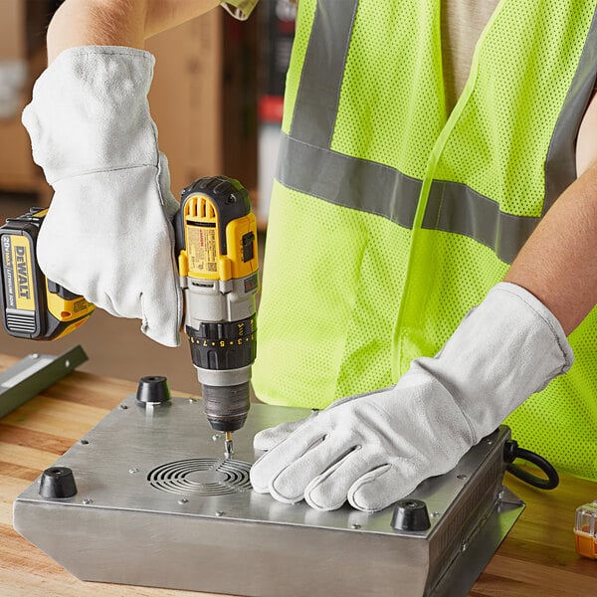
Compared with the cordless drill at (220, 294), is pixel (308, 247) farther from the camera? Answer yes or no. Yes
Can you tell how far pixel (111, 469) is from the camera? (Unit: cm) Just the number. 139.9
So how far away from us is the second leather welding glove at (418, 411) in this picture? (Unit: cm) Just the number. 136.5
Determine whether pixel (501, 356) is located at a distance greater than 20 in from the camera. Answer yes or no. Yes
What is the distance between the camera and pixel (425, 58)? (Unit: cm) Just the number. 154.7
